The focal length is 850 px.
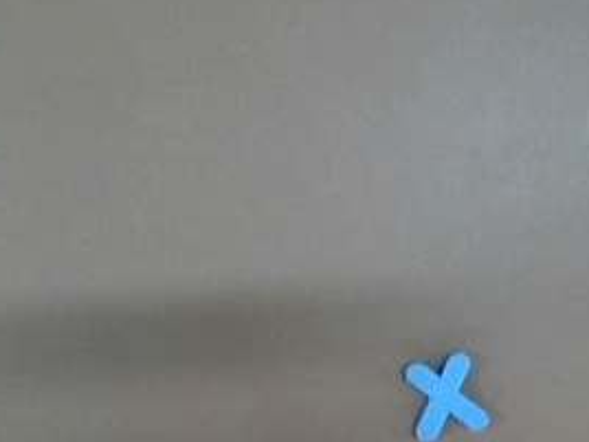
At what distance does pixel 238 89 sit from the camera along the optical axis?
0.337 m

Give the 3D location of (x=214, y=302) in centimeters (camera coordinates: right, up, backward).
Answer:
(-3.1, -3.3, -33.8)

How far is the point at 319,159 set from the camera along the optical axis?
0.333 meters

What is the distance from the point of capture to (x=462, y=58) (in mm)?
327

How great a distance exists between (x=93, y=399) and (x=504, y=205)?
0.180 meters

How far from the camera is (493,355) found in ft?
1.067

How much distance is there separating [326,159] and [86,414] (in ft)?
0.460

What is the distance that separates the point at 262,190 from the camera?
0.336 metres

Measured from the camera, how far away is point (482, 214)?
12.83 inches

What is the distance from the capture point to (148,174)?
341mm

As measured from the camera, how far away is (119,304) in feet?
1.122

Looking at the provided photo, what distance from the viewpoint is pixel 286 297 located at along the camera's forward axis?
1.098 ft

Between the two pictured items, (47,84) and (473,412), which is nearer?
(473,412)

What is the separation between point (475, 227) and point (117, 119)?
0.476ft

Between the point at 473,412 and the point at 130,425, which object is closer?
the point at 473,412

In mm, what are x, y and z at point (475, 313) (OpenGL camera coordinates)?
(71, -36, -326)

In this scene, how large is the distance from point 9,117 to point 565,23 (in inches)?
8.56

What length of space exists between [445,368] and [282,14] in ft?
0.489

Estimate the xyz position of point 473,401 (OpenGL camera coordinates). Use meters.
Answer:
(0.071, -0.071, -0.326)

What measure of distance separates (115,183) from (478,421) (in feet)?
0.555
